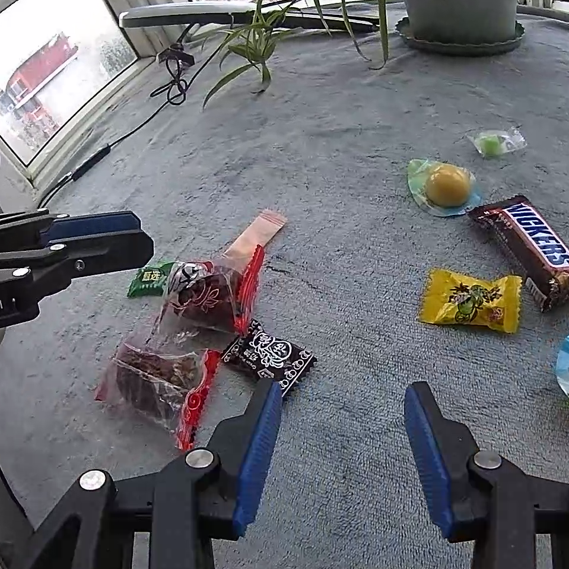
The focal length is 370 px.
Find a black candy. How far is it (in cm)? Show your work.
Position in the image: (272, 358)
Endpoints: (257, 377), (280, 338)
Apparent size = sqrt((280 - 257)^2 + (377 - 338)^2) = 45 px
Real size: about 2.3 cm
Distance = focal length * real size / apparent size = 370 * 2.3 / 45 = 18.9 cm
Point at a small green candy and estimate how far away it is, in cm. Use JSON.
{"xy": [497, 143], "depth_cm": 21.5}
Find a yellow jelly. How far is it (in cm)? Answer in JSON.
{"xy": [447, 183], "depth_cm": 19.8}
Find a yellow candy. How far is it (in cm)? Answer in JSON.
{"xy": [470, 302], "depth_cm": 16.5}
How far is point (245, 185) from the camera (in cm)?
26.7
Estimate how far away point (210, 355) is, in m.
0.183
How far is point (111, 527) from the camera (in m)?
0.054
